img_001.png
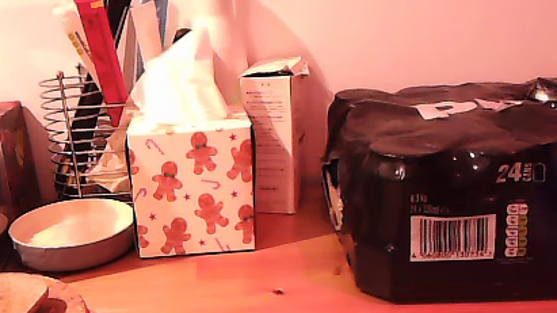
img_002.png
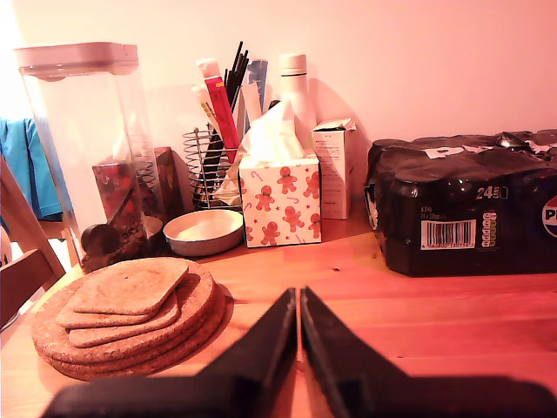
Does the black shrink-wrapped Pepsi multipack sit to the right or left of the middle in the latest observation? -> right
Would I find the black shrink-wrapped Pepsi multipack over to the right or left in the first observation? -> right
